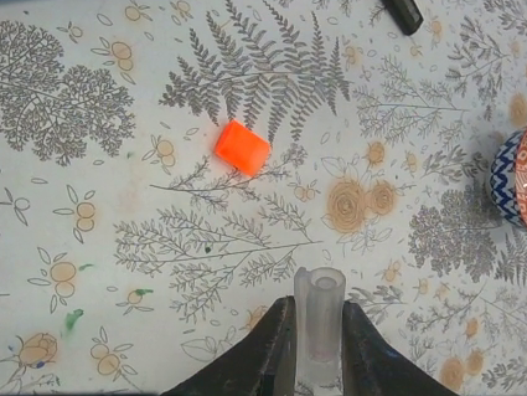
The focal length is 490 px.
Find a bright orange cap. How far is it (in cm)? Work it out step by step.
Position in the image: (242, 149)
Endpoints: (221, 134), (264, 163)
Apparent size = √((264 − 221)² + (163 − 134)²) = 52 px
Actual size ≈ 3.4 cm
Distance from the camera = focal length × actual size / apparent size = 490 × 3.4 / 52 = 32.0 cm
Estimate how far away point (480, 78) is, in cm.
50.0
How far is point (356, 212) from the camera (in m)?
0.402
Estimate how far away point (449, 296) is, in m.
0.485
